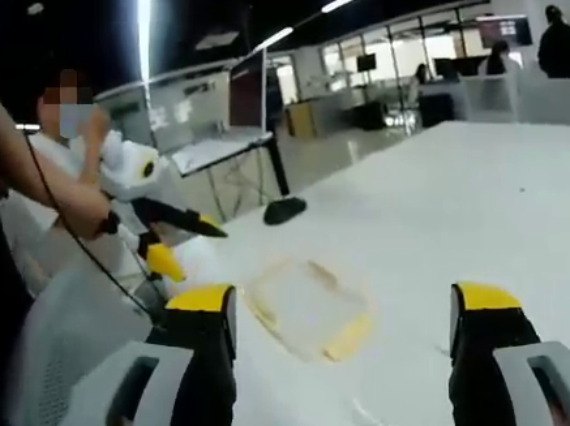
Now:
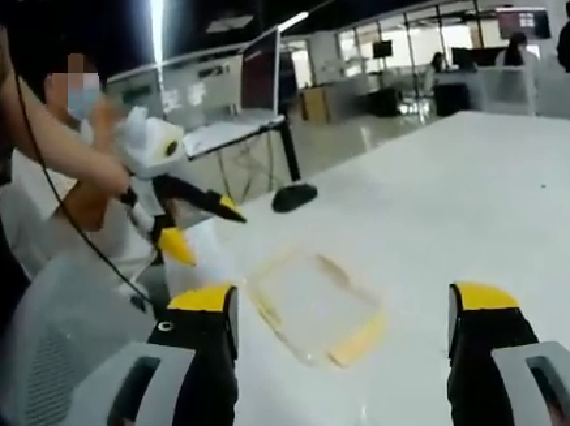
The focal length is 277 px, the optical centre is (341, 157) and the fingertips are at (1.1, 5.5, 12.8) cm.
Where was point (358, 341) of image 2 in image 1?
[348, 337]
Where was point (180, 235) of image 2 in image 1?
[168, 251]
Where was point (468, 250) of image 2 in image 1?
[454, 253]
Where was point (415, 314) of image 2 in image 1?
[403, 312]
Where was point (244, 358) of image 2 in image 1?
[242, 358]
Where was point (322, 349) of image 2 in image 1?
[316, 346]
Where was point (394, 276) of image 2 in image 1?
[382, 279]
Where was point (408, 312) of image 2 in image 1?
[397, 310]
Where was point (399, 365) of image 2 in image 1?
[390, 357]
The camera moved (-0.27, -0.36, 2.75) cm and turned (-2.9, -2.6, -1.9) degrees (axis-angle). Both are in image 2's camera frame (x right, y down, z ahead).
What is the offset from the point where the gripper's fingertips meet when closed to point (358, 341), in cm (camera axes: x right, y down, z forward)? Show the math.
Match in image 1: (348, 337)
Lens distortion: significant, but it mostly cancels in the depth
Without the rotation = (348, 337) rotated by (2.9, 2.6, 1.9) degrees = (355, 318)
Disparity in y = 318 - 341 = -23 px
Pixels from centre = 318 - 157 = 161 px
Depth = (focal length · move down - pixels from centre · move ahead) / disparity = (277 · (-0.36) - 161 · 2.75) / (-23) = (-99.72 - 442.75) / (-23) = -542.47 / (-23) = 23.6 cm
Right of the camera ≈ 1.8 cm
Down from the camera ≈ 18.7 cm
From the fingertips = (right, down, depth) - fingertips = (1.8, 18.7, 23.6) - (1.1, 5.5, 12.8) = (0.7, 13.2, 10.8) cm
Between the fingers? no
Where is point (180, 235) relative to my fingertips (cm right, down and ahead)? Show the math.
Match in image 1: (168, 251)
Lens distortion: too large to triangulate
Estimated depth ≈ 26.5 cm
Right of the camera ≈ -18.1 cm
Down from the camera ≈ 8.8 cm
From the fingertips = (right, down, depth) - fingertips = (-18.1, 8.8, 26.5) - (1.1, 5.5, 12.8) = (-19.2, 3.3, 13.7) cm
Between the fingers? no
